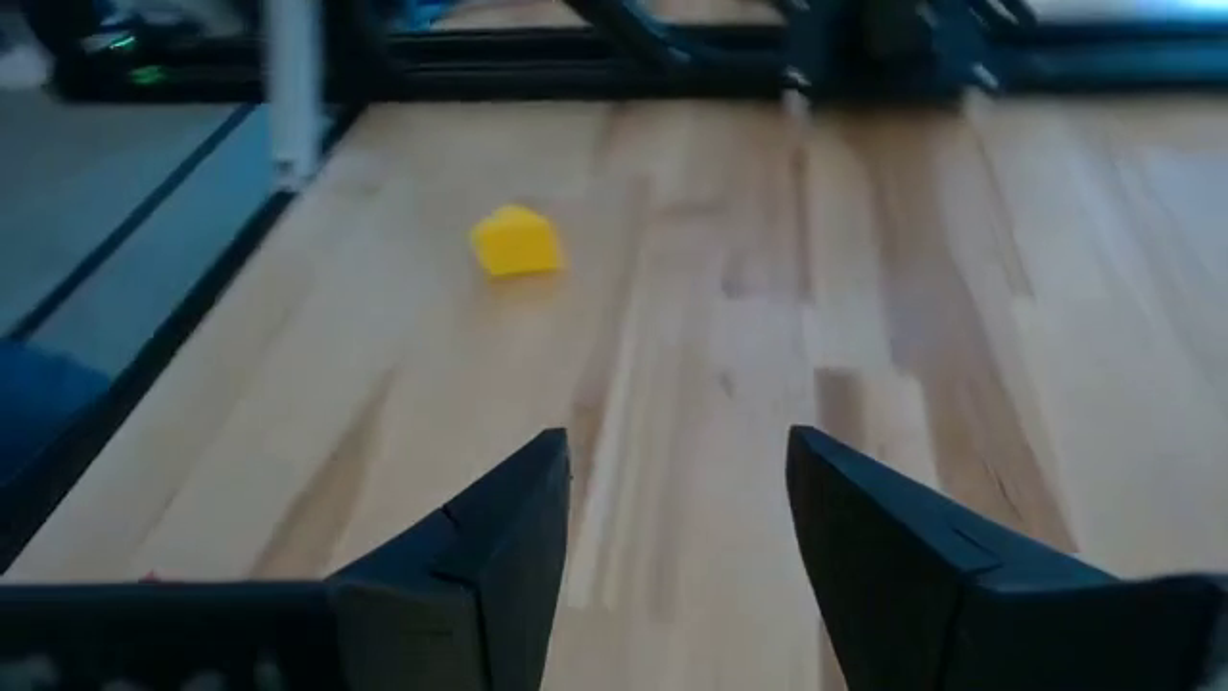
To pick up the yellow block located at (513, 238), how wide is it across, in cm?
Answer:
around 4.3 cm
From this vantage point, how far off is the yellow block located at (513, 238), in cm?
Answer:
around 31.1 cm
